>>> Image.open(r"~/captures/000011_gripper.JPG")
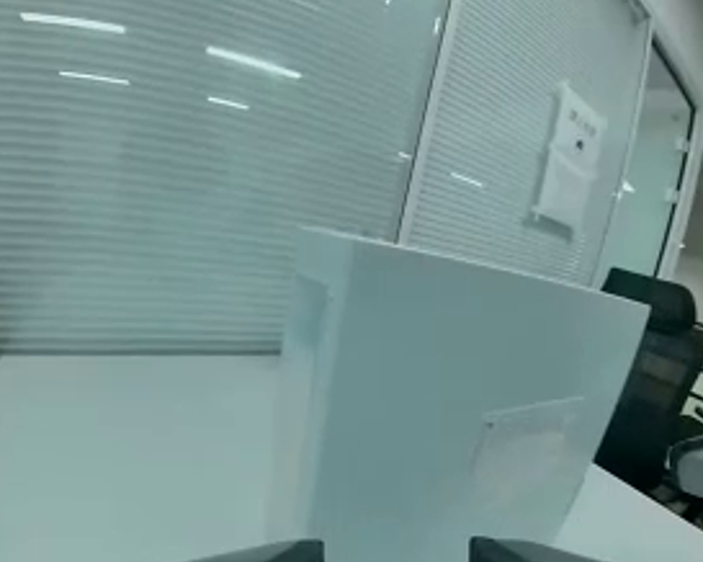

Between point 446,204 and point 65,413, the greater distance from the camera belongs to point 446,204.
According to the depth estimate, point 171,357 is 84.9cm from the camera.
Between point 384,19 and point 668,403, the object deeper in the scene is point 668,403.
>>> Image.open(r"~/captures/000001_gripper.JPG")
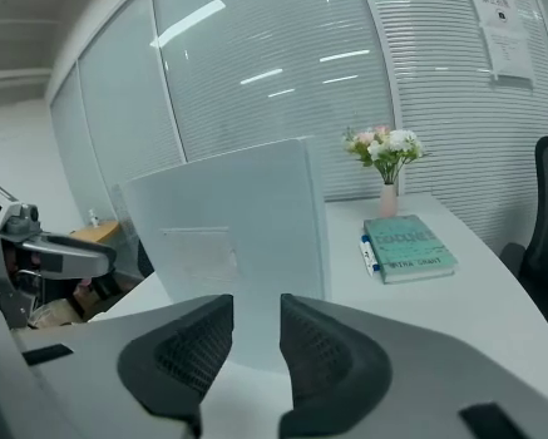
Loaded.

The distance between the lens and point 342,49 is 62.4cm.
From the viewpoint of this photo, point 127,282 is 197.9cm away.
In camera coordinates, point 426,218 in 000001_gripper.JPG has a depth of 59.7cm.
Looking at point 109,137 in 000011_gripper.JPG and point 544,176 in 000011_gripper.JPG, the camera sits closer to point 109,137 in 000011_gripper.JPG.
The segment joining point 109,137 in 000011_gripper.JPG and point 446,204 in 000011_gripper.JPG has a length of 86.4cm.
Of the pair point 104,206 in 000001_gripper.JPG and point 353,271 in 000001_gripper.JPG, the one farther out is point 104,206 in 000001_gripper.JPG.
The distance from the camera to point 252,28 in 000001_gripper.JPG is 65.1cm.
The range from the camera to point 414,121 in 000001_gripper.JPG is 68.1cm.
